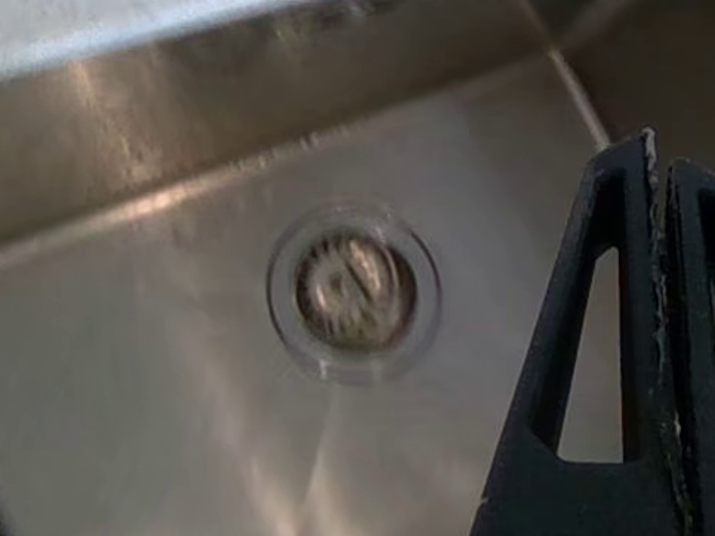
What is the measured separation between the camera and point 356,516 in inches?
24.78

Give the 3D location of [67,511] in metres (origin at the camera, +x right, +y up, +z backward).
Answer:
(-0.153, -0.133, -0.581)

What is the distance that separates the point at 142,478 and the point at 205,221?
15.9cm

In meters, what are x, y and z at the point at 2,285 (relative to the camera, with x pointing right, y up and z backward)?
(-0.193, -0.009, -0.596)

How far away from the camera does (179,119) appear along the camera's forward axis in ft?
1.770

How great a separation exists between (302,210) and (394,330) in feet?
0.332

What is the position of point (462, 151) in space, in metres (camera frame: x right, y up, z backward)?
(0.080, 0.086, -0.722)

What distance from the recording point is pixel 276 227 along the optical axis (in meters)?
0.661

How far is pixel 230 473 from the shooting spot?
0.612 metres

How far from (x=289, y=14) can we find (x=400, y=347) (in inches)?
10.62

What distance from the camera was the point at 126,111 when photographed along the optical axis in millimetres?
492

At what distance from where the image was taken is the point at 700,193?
0.366ft

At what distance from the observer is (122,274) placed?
0.621 metres

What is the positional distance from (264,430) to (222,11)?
28.2cm

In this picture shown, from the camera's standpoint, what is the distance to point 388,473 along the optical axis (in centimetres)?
64.4

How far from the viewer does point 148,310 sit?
0.621 metres

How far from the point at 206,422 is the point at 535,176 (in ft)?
0.987

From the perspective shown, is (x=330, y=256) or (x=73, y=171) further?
(x=330, y=256)
